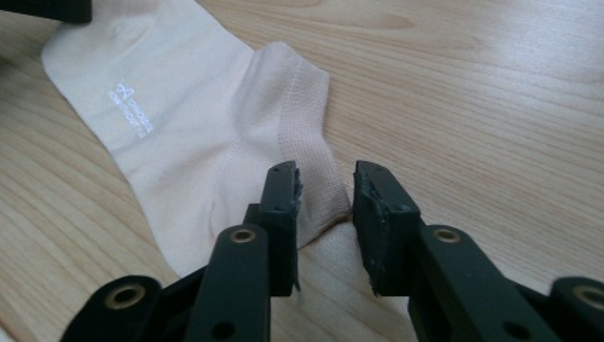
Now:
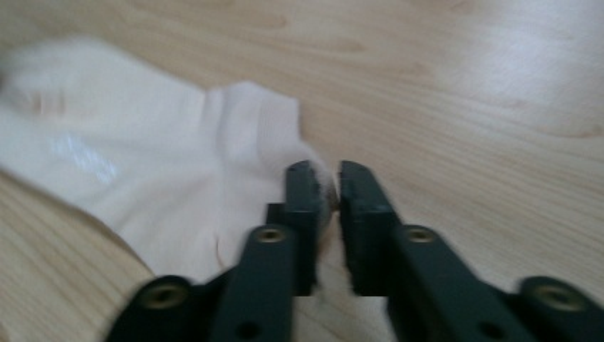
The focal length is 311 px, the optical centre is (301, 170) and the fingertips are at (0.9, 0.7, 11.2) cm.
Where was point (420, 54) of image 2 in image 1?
[479, 27]
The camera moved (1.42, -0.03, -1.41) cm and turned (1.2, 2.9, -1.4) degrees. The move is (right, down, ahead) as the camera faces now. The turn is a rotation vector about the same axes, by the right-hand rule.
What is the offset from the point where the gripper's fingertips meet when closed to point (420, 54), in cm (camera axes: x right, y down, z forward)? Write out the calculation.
In image 1: (479, 27)
Lens distortion: small
Without the rotation = (479, 27) rotated by (-1.2, -2.9, 1.4) degrees = (460, 43)
Parallax in x = 460 - 420 = 40 px
Pixels from centre = 460 - 301 = 159 px
Depth = (focal length × move right - pixels from centre × move ahead) / parallax = (311 × 1.42 - 159 × (-1.41)) / 40 = (441.62 - (-224.19)) / 40 = 665.81 / 40 = 16.6 cm
Right of the camera = (x - centre x) × depth / focal length = (420 - 301) × 16.6 / 311 = 6.4 cm
Down from the camera = (y - centre y) × depth / focal length = (54 - 170) × 16.6 / 311 = -6.2 cm
Offset = (right, down, depth) - fingertips = (6.4, -6.2, 16.6) - (0.9, 0.7, 11.2) = (5.5, -6.9, 5.4) cm
Between the fingers? no
